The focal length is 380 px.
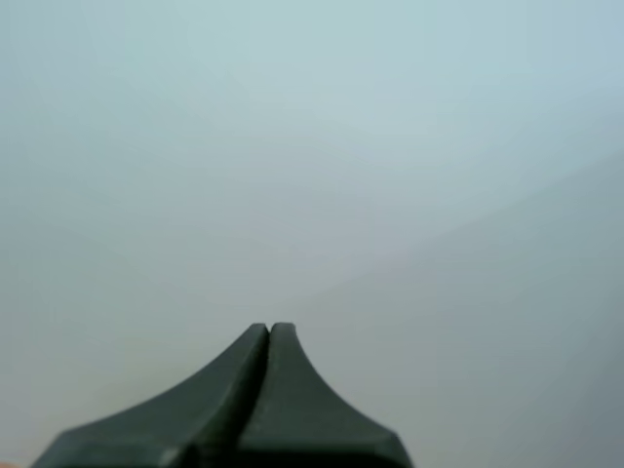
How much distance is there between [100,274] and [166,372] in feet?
0.497

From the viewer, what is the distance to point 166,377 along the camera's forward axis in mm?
466

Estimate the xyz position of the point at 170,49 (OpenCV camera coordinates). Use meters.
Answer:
(-0.189, -0.248, 0.491)

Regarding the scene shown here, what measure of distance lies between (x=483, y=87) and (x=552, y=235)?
0.202 meters

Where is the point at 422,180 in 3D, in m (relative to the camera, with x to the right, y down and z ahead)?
(0.133, -0.070, 0.465)

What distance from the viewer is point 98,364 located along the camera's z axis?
47.3cm

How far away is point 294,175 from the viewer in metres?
0.474

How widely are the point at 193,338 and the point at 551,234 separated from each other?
1.494 feet

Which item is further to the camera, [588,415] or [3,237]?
[3,237]

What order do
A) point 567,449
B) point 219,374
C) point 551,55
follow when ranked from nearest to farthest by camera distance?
point 219,374 → point 567,449 → point 551,55

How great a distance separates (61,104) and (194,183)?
0.703 ft

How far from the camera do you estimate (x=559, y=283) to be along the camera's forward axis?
44.8 centimetres

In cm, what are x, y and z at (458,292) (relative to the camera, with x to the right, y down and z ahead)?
(17.4, 6.6, 45.3)

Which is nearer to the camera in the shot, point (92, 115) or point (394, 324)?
point (394, 324)

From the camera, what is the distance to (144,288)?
1.564 feet

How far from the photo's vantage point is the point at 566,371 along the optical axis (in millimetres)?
440

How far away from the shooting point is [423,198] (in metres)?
0.464

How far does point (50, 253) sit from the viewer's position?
0.488 m

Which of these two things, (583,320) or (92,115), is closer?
(583,320)

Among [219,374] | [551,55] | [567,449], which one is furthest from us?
[551,55]

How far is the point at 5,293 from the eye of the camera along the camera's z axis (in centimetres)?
48.8

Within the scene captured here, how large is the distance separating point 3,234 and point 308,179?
1.342 feet

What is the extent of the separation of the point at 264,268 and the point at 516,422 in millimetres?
349
